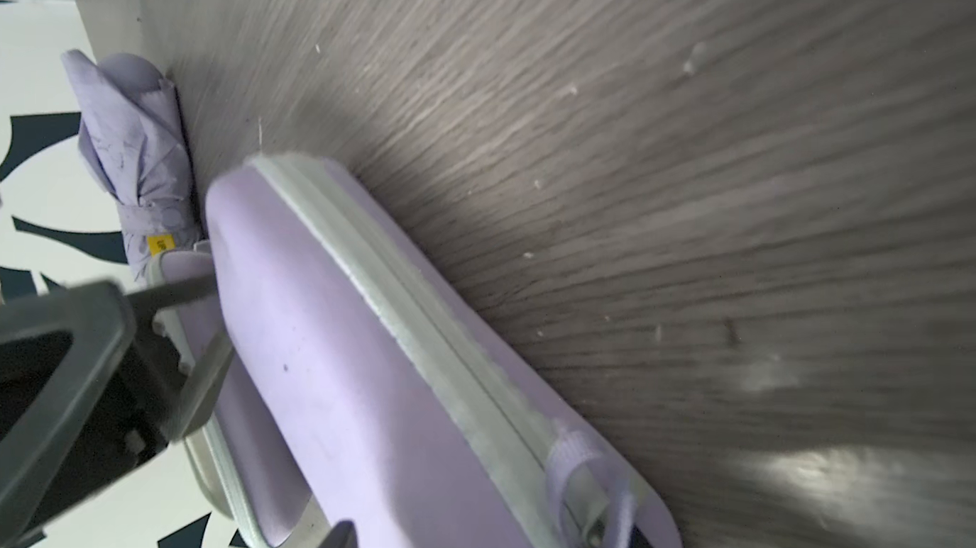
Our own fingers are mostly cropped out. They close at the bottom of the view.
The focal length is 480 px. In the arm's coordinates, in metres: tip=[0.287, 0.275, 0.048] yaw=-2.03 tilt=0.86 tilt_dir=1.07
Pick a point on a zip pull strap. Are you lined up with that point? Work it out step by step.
Zip pull strap: pixel (610, 530)
Where the gripper would land if lowered vertically: (503, 545)
Gap right in the picture ≈ 0.017 m
Gap up in the picture ≈ 0.012 m
Picture right, in the arm's axes = (cos(yaw), sin(yaw)) = (cos(-2.03), sin(-2.03)) = (-0.443, -0.896)
Picture up, in the arm's axes = (-sin(yaw), cos(yaw)) = (0.896, -0.443)
Move = gap right * picture right + gap up * picture up = 0.017 * (-0.443, -0.896) + 0.012 * (0.896, -0.443) = (0.003, -0.021) m
Goal = tip + move = (0.287, 0.275) + (0.003, -0.021) = (0.290, 0.254) m
Length of the move = sqrt(0.003^2 + (-0.021)^2) = 0.021 m
Lined up (within 0.02 m)? 0.021 >= 0.02, so no
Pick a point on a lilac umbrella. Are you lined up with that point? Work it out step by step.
Lilac umbrella: pixel (138, 153)
Where the gripper would land if lowered vertically: (503, 545)
Gap right in the picture ≈ -0.347 m
Gap up in the picture ≈ 0.021 m
Picture right, in the arm's axes = (cos(yaw), sin(yaw)) = (cos(-2.03), sin(-2.03)) = (-0.443, -0.896)
Picture up, in the arm's axes = (-sin(yaw), cos(yaw)) = (0.896, -0.443)
Move = gap right * picture right + gap up * picture up = -0.347 * (-0.443, -0.896) + 0.021 * (0.896, -0.443) = (0.173, 0.302) m
Goal = tip + move = (0.287, 0.275) + (0.173, 0.302) = (0.460, 0.577) m
Length of the move = sqrt(0.173^2 + 0.302^2) = 0.348 m
Lined up (within 0.02 m)? 0.348 >= 0.02, so no
